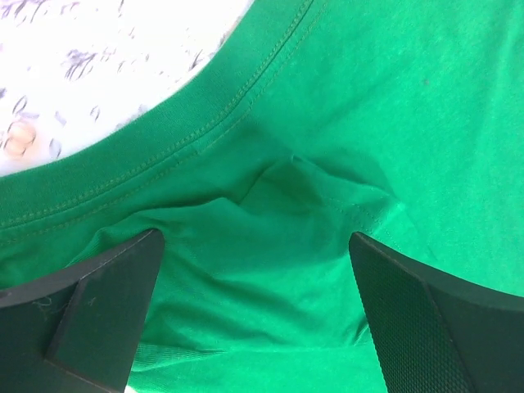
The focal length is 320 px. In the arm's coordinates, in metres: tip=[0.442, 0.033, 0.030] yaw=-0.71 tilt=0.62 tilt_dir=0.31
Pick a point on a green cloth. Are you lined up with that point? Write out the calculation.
Green cloth: at (341, 118)
Going straight down, the gripper lands at: (245, 229)
Gap right in the image ≈ 0.053 m
Gap up in the image ≈ 0.051 m
Image right, in the arm's axes = (cos(yaw), sin(yaw)) = (cos(-0.71), sin(-0.71)) = (0.758, -0.652)
Image up, in the arm's axes = (-sin(yaw), cos(yaw)) = (0.652, 0.758)
Move = gap right × image right + gap up × image up = 0.053 × (0.758, -0.652) + 0.051 × (0.652, 0.758) = (0.073, 0.004) m
Goal = tip + move = (0.442, 0.033) + (0.073, 0.004) = (0.515, 0.037) m
Distance to move = √(0.073² + 0.004²) = 0.073 m
Lined up (within 0.02 m)? 0.073 ≥ 0.02, so no
